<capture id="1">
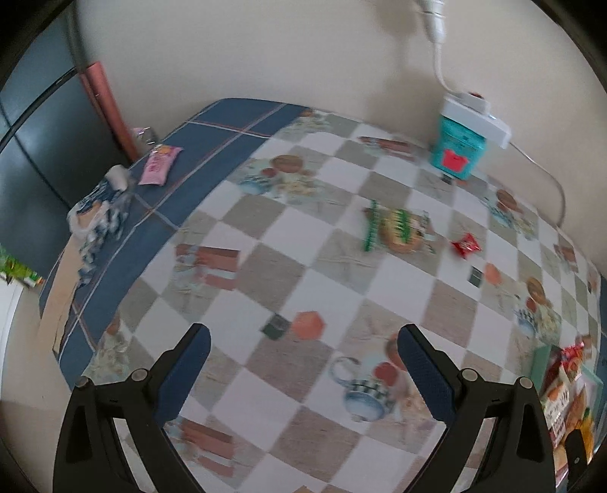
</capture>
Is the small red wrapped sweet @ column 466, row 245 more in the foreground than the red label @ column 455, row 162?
yes
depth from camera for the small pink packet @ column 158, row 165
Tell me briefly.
Looks like 324mm.
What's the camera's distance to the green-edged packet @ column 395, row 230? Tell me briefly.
245mm.
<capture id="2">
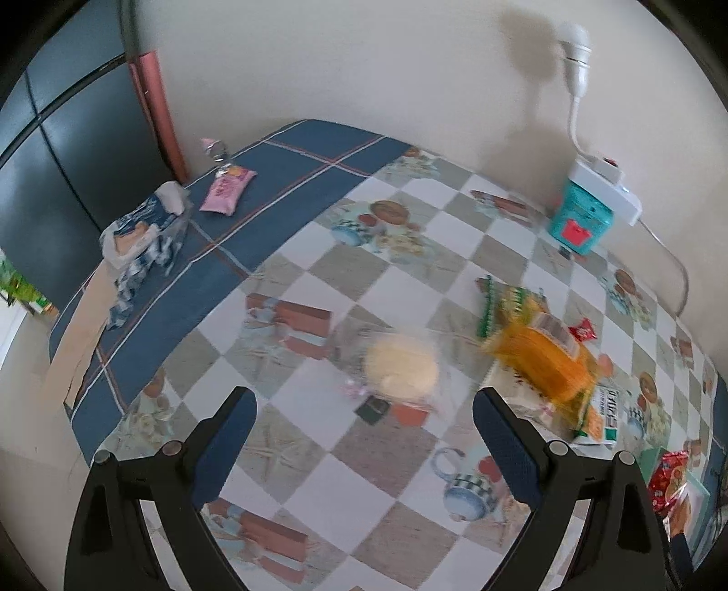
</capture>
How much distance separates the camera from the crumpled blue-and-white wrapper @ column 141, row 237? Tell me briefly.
It's about 286mm away.
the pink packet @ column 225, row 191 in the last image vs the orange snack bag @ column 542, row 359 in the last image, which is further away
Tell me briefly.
The pink packet lies farther out.
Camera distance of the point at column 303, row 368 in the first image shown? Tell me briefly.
The depth is 202mm.
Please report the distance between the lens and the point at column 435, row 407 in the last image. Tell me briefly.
I'd estimate 223mm.
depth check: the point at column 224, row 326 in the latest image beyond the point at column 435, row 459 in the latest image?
yes
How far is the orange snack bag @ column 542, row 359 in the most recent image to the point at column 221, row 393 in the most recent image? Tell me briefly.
276mm or so.
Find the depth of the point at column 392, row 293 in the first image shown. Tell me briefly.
About 233mm from the camera.
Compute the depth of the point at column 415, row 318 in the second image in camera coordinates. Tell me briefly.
Somewhere near 266mm.
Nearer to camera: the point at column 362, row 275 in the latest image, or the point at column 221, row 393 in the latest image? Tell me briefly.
The nearer one is the point at column 221, row 393 in the latest image.
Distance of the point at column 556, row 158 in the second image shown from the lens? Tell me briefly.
Estimated at 300mm.
